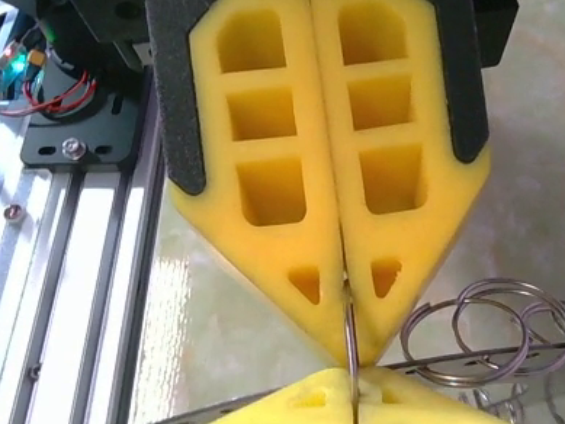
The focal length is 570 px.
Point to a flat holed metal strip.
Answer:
(558,366)

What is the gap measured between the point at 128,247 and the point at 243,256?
26.5cm

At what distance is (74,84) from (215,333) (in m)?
0.191

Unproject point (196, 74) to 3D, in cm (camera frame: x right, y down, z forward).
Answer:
(-1.3, -2.1, 8.9)

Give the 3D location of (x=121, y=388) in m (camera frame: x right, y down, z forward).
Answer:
(-0.082, 0.090, 0.306)

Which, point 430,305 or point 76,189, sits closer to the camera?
point 430,305

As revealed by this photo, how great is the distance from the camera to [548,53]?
377 mm

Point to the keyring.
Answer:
[350,352]

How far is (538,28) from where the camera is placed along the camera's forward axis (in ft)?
1.275

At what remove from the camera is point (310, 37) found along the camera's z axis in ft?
0.287

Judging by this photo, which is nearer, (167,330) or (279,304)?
(279,304)

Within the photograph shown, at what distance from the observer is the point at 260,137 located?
94 millimetres

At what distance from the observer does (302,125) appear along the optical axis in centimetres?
8.7

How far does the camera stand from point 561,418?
0.274 m

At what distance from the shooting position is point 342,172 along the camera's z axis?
0.086m

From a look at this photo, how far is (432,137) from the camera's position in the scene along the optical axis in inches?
3.37

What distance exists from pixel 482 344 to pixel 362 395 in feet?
0.778

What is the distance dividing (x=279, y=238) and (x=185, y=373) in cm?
23.5

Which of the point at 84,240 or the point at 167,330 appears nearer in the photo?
the point at 167,330
